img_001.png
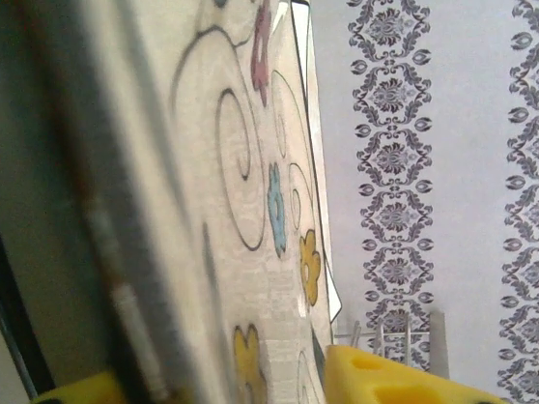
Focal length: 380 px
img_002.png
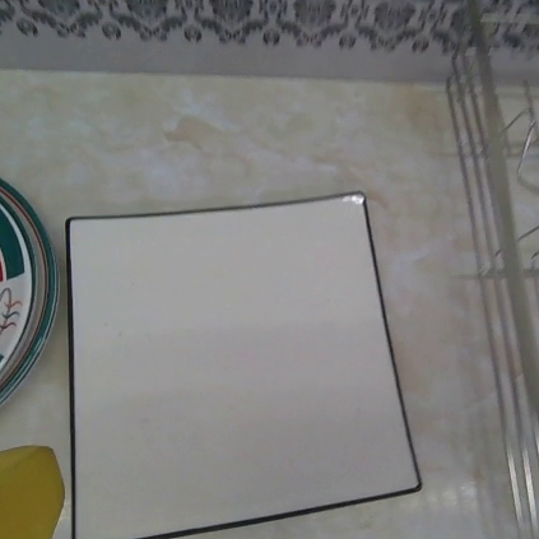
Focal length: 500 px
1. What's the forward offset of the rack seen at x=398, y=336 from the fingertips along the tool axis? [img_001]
Roughly 25.6cm
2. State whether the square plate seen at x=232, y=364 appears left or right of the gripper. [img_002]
Left
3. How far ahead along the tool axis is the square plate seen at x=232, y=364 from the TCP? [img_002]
Roughly 22.4cm
